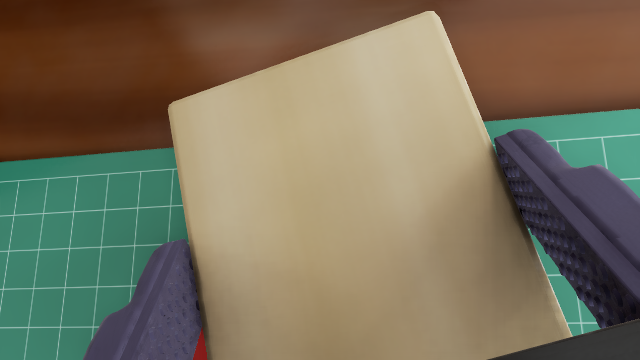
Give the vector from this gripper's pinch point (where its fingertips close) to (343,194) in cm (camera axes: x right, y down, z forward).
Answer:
(0.0, -0.7, -0.6)

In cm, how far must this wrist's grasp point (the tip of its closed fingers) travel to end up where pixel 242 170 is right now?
3.3

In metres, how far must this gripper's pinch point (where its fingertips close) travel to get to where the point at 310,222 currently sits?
0.012

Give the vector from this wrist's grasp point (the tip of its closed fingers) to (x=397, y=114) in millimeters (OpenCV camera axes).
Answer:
(15, -29, -2)

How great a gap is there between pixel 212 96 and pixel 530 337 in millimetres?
112

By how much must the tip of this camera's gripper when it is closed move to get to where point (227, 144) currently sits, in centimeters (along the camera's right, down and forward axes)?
(-3.5, -2.2, 0.7)

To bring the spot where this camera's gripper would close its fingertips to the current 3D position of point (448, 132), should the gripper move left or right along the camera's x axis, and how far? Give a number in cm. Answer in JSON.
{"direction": "right", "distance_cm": 2.8}

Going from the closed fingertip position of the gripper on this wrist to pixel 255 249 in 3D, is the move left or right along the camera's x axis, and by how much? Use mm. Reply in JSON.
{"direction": "left", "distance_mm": 25}

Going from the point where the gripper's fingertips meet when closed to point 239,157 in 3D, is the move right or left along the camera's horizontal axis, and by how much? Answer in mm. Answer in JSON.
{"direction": "left", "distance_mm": 31}

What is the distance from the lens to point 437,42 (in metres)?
0.154

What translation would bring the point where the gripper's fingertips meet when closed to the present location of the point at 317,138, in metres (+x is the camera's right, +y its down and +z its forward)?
(-0.008, -0.023, 0.001)

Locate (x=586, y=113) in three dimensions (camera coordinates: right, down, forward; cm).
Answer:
(10.3, -2.6, 20.6)

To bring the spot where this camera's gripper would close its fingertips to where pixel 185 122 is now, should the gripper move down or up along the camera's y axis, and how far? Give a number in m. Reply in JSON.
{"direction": "up", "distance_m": 0.029}

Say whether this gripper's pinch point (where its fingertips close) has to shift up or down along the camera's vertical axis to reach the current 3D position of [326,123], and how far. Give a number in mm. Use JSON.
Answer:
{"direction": "up", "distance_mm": 27}

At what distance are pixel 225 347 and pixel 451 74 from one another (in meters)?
0.097

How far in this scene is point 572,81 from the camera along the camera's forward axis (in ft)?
0.698

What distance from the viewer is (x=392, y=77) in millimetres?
154

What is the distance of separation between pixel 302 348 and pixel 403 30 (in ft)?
0.312

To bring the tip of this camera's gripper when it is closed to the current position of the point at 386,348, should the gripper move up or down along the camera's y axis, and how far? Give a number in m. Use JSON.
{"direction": "down", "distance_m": 0.030}

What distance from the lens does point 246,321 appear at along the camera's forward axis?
0.461 feet
